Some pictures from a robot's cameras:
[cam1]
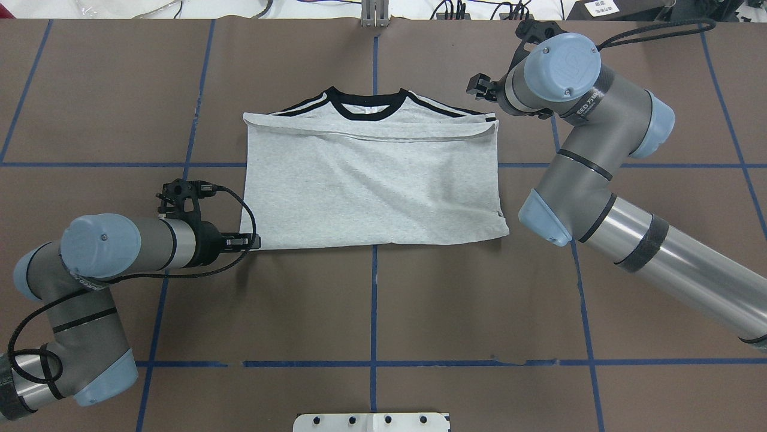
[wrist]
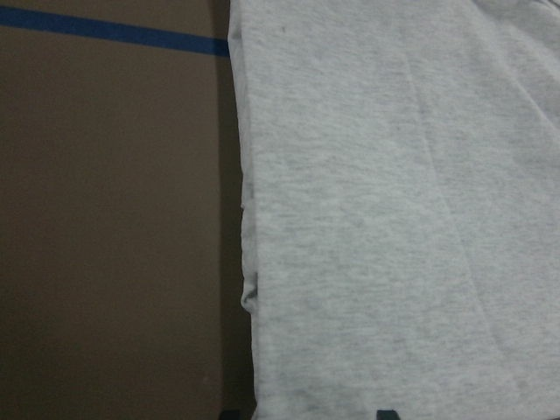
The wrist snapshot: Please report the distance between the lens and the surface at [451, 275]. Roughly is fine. 8 inches.
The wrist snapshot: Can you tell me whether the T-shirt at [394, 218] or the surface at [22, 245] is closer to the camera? The surface at [22, 245].
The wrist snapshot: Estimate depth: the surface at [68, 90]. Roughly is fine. 7 inches.
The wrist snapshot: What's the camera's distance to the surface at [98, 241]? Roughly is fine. 6 inches.
